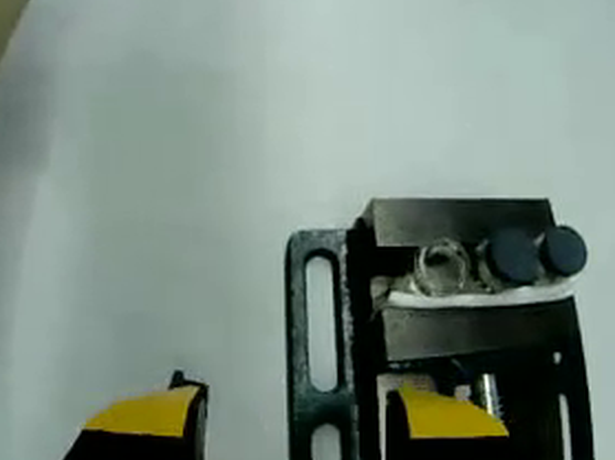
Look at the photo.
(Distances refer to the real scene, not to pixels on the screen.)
how far apart the spot at (358, 296) and the spot at (497, 289)
The distance is about 5.6 cm.
how far apart the spot at (452, 340) and the spot at (102, 342)
The distance is about 13.8 cm.
how far apart the spot at (402, 106) and the spot at (40, 333)
The distance is about 21.2 cm.
How far is the spot at (358, 296) from where the picture was taken?
About 18.5 cm from the camera.
Give the depth of the spot at (102, 342) relative to the camera.
The camera is 18.0 cm from the spot at (102, 342).
Tell me whether the spot at (452, 340) is closer to the camera than the spot at (261, 410). (Y/N)
Y.
Along the viewing direction, how far away is the spot at (40, 333)?
About 17.7 cm from the camera.
